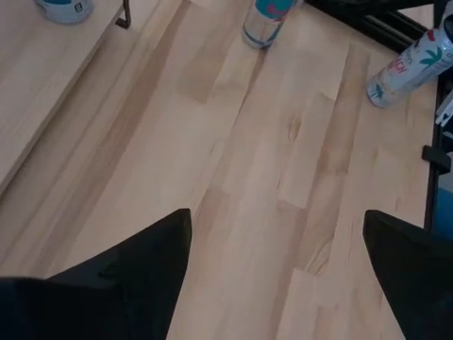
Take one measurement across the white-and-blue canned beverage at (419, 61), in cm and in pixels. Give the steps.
True span ~ 5.2 cm
Edges: (409, 47), (431, 76)
Span in the image = sqrt((431 - 409)**2 + (76 - 47)**2) = 36 px
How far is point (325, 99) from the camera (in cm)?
48.6
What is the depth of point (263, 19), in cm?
41.3
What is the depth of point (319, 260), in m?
0.41
